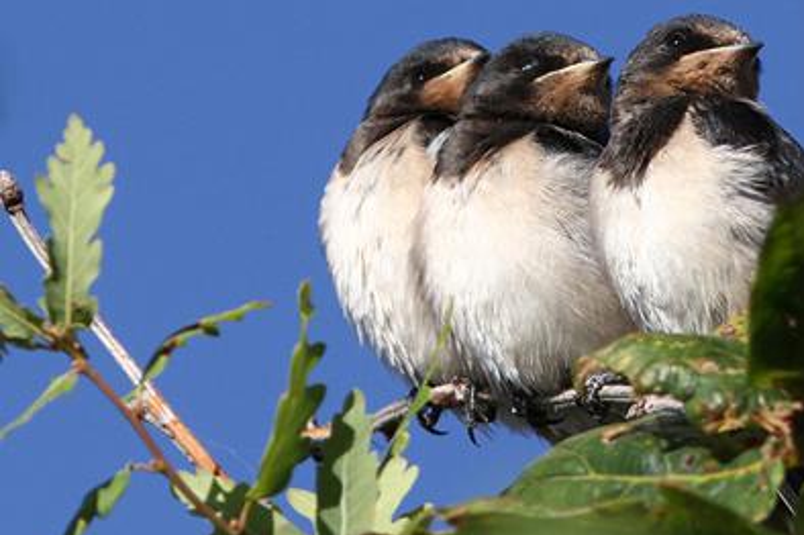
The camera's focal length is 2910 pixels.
(1) Estimate how far from the lens the thin branch @ (186, 489) is. Tell me briefly.
Solution: About 26.5 inches from the camera.
(2) What's the camera depth reading for the lobed leaf @ (647, 470)? Answer in a sentence.
Solution: Its depth is about 27.6 inches.
